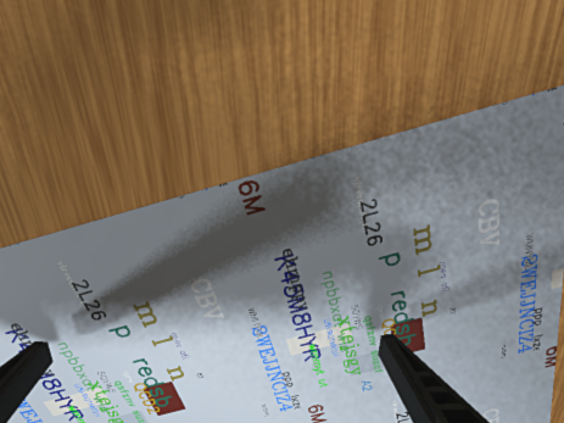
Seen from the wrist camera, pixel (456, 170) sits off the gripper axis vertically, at 5.0 centimetres up.
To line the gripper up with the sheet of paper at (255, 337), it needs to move 1.1 centimetres to the right.
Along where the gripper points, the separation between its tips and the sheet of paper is 0.7 centimetres.
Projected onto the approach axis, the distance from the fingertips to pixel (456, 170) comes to 0.7 centimetres.
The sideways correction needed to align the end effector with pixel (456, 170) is 6.5 centimetres to the right.
